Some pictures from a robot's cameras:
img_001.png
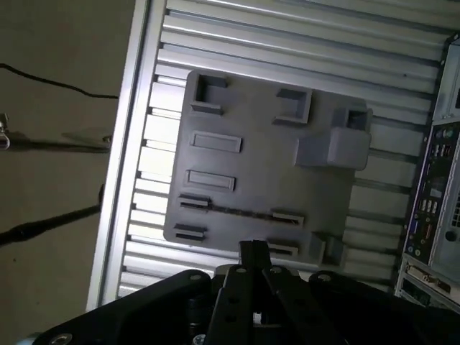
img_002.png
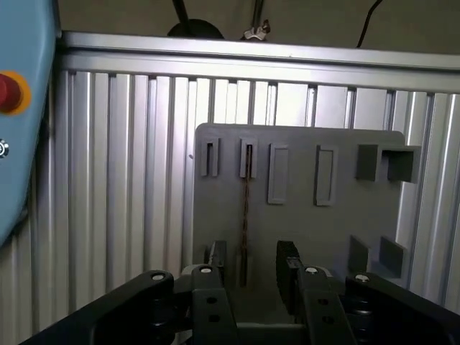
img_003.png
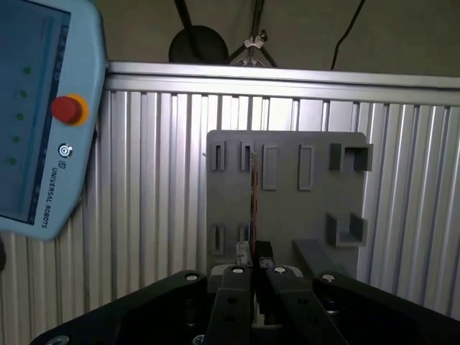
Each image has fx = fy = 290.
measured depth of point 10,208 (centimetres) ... 36
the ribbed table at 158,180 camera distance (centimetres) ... 38
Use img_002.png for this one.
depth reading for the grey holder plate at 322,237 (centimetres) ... 29
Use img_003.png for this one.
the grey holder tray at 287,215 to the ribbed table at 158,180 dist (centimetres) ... 18
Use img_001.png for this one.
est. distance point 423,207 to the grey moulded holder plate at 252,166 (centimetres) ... 20
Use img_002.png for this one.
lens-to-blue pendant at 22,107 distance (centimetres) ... 24
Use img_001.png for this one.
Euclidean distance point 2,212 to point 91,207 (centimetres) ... 58
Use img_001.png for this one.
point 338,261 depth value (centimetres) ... 32
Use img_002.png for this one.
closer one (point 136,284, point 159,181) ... point 136,284
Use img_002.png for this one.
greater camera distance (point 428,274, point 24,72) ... point 428,274
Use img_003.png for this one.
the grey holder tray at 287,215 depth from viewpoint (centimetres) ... 38
